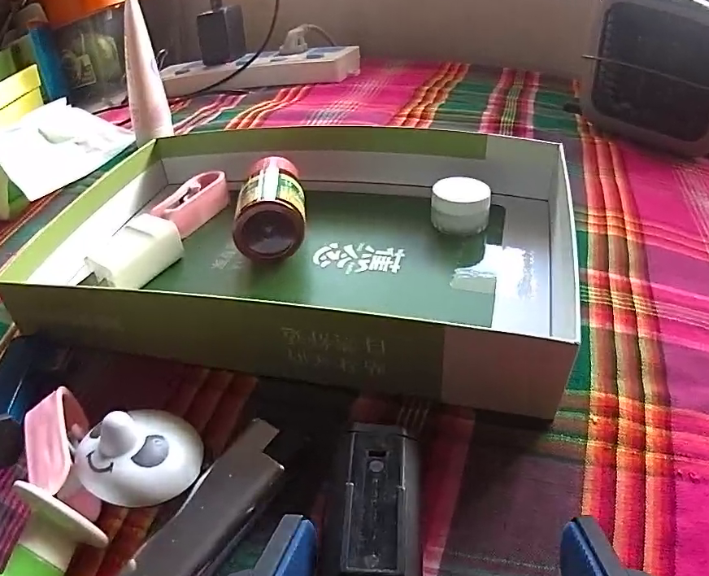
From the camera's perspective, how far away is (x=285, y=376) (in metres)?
0.17

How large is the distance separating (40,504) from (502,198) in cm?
24.1

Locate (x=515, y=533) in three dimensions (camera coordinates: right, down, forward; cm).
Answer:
(4.3, 6.5, 11.8)

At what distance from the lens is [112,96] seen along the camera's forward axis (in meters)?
0.62

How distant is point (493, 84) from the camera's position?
45.8 cm

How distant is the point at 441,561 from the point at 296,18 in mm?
689

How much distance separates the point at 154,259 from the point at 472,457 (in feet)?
0.54

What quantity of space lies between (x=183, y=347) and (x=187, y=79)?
1.473 ft

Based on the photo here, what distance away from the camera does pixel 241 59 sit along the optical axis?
1.727ft

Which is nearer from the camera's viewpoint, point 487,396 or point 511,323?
point 487,396

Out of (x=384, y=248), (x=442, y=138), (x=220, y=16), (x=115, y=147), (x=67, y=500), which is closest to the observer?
(x=67, y=500)

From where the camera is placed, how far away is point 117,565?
4.74 inches

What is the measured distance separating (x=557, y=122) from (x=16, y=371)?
0.40m

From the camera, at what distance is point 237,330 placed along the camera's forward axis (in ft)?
0.52

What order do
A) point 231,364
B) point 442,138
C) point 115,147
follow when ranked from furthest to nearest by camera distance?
point 115,147 → point 442,138 → point 231,364

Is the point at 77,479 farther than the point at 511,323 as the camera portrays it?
No

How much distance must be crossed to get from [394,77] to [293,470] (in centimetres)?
44.1

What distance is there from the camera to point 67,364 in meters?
0.19

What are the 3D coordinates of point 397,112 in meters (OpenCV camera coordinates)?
(0.030, -0.142, 0.386)

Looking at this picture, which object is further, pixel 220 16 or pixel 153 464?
pixel 220 16

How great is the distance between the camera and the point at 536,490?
0.13 meters

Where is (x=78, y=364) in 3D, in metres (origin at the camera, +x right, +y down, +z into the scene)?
(-0.120, 0.026, 0.190)

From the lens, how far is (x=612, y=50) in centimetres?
31.4
